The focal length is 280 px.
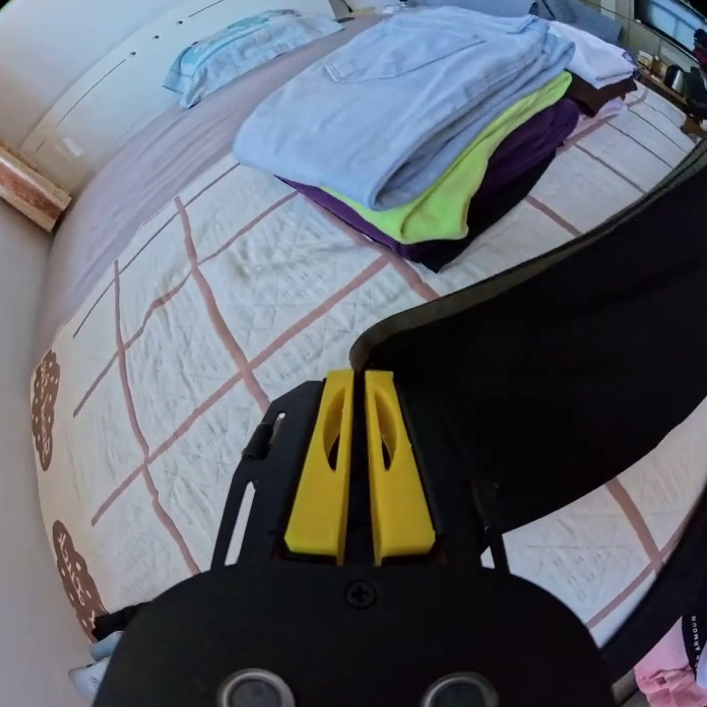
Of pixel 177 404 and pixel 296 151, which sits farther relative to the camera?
pixel 177 404

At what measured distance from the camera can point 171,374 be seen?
0.419m

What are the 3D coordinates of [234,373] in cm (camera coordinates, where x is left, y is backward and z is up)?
(17.1, -38.6, -2.7)

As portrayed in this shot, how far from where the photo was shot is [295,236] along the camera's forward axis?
1.450ft

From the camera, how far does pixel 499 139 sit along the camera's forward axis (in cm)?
26.9

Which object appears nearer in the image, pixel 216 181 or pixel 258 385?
pixel 258 385

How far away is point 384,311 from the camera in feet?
1.173

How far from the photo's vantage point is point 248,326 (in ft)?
1.330

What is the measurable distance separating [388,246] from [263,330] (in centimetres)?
21.3

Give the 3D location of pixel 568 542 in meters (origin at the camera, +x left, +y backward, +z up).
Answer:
(-0.237, -0.212, -0.201)

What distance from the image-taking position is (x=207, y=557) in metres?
0.303

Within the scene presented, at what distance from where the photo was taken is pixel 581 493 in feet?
0.729

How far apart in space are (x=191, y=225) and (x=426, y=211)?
1.757 feet

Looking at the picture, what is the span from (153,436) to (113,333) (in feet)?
1.015

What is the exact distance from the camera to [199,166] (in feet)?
2.193

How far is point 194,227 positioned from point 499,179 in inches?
23.46

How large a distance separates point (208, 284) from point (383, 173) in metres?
0.371

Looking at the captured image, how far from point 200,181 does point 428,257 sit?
666 millimetres

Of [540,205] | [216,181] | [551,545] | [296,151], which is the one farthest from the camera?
[216,181]

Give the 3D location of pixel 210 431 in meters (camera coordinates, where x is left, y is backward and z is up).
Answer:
(0.204, -0.365, -0.108)

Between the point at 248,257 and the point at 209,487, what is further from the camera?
the point at 248,257

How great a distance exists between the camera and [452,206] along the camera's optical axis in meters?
0.274

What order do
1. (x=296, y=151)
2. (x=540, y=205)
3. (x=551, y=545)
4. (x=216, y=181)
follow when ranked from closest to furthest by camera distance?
(x=551, y=545) < (x=296, y=151) < (x=540, y=205) < (x=216, y=181)
